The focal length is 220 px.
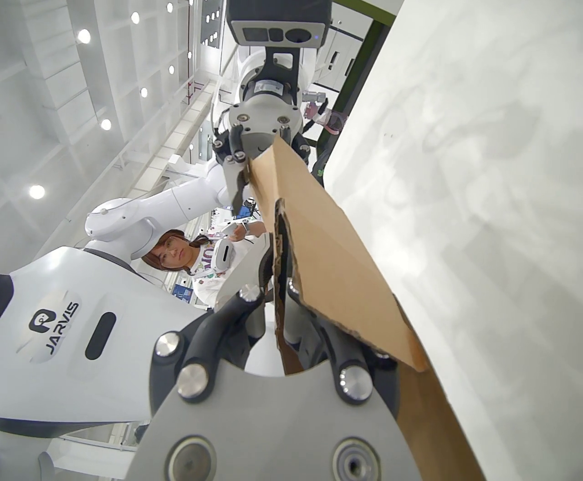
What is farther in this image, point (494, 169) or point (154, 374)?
point (494, 169)

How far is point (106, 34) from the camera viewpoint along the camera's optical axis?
3610 millimetres

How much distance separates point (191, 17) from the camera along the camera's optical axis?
5314 millimetres

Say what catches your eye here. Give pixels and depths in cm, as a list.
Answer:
- carton (328, 273): 7.9 cm

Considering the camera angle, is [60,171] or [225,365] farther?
[60,171]

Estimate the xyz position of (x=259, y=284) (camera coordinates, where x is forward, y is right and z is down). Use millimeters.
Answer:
(90, -11, 24)

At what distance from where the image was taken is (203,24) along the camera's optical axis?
5.380 metres

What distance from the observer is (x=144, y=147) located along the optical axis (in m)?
5.272

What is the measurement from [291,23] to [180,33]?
760.2cm

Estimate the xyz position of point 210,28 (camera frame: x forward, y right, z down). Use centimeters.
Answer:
(541.7, -195.3, -519.4)

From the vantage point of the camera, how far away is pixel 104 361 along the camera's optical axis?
302 mm

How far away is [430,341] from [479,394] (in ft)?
0.206

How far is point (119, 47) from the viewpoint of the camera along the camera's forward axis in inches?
155.18

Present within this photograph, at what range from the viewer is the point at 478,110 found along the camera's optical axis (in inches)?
8.12

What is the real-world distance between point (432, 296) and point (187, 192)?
50.0 centimetres

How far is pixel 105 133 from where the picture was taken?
4.282m

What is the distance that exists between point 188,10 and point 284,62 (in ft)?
25.567
